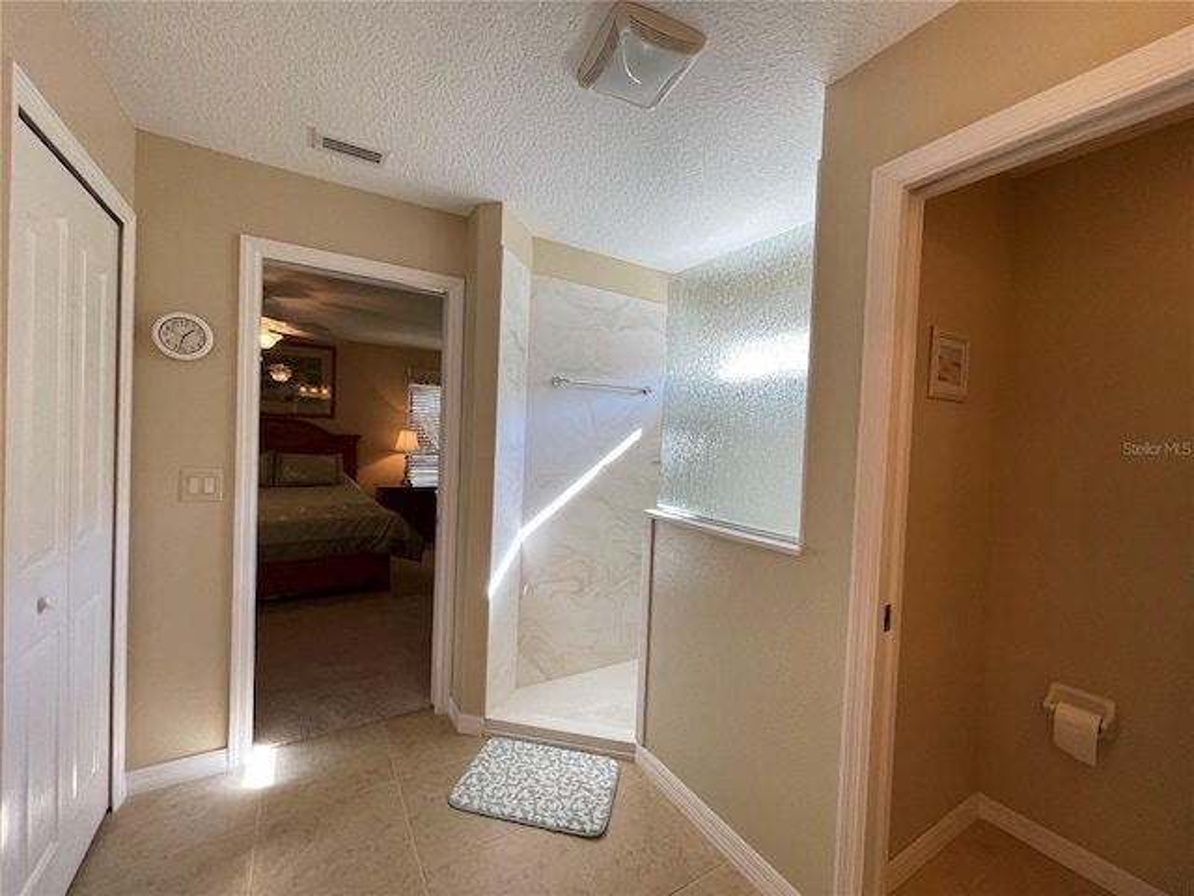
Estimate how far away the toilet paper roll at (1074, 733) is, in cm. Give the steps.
Endpoints: (1059, 702), (1094, 765)
True size ≈ 23.2 cm
Size in pixels = √((1094 − 1059)² + (765 − 702)²) = 72 px
Focal length ≈ 500 px
Depth = focal length × true size / size in pixels = 500 × 23.2 / 72 = 161.1 cm
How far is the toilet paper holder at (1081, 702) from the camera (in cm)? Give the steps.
Endpoints: (1047, 690), (1114, 722)
True size ≈ 24.2 cm
Size in pixels = √((1114 − 1047)² + (722 − 690)²) = 74 px
Depth = focal length × true size / size in pixels = 500 × 24.2 / 74 = 163.5 cm
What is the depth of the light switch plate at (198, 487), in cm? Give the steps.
Endpoints: (179, 485), (223, 485)
True size ≈ 16.4 cm
Size in pixels = 223 − 179 = 44 px
Depth = focal length × true size / size in pixels = 500 × 16.4 / 44 = 186.4 cm
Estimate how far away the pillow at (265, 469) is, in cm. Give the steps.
Endpoints: (267, 451), (266, 486)
True size ≈ 34.3 cm
Size in pixels = √((267 − 266)² + (486 − 451)²) = 35 px
Depth = focal length × true size / size in pixels = 500 × 34.3 / 35 = 490.0 cm
